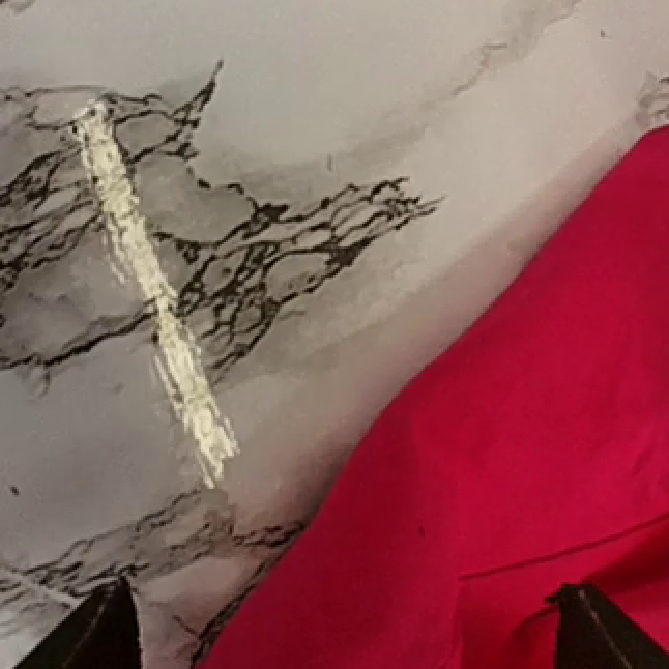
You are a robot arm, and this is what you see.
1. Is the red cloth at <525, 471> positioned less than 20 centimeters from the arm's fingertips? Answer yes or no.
Yes.
